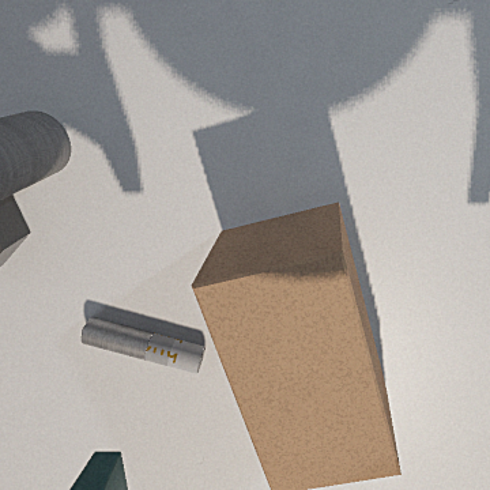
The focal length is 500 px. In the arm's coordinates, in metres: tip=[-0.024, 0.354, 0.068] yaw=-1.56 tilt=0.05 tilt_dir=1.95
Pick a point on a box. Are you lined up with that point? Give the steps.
Box: at (300, 350)
Going straight down, the gripper lands at: (329, 398)
Error right in the image ≈ -0.009 m
Error up in the image ≈ 0.016 m
Image right, in the arm's axes = (cos(yaw), sin(yaw)) = (cos(-1.56), sin(-1.56)) = (0.011, -1.000)
Image up, in the arm's axes = (-sin(yaw), cos(yaw)) = (1.000, 0.011)
Move = error right × image right + error up × image up = -0.009 × (0.011, -1.000) + 0.016 × (1.000, 0.011) = (0.016, 0.009) m
Goal = tip + move = (-0.024, 0.354) + (0.016, 0.009) = (-0.008, 0.363) m
Distance to move = √(0.016² + 0.009²) = 0.018 m
Lined up (within 0.02 m)? 0.018 < 0.02, so yes
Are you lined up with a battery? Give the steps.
Battery: at (143, 345)
Going straight down, the gripper lands at: (329, 398)
Error right in the image ≈ -0.068 m
Error up in the image ≈ -0.005 m (measured parallel to the ground, though from here the point appears above the landing spot)
Image right, in the arm's axes = (cos(yaw), sin(yaw)) = (cos(-1.56), sin(-1.56)) = (0.011, -1.000)
Image up, in the arm's axes = (-sin(yaw), cos(yaw)) = (1.000, 0.011)
Move = error right × image right + error up × image up = -0.068 × (0.011, -1.000) + (-0.005) × (1.000, 0.011) = (-0.006, 0.068) m
Goal = tip + move = (-0.024, 0.354) + (-0.006, 0.068) = (-0.030, 0.422) m
Distance to move = √((-0.006)² + 0.068²) = 0.068 m
Lined up (within 0.02 m)? 0.068 ≥ 0.02, so no
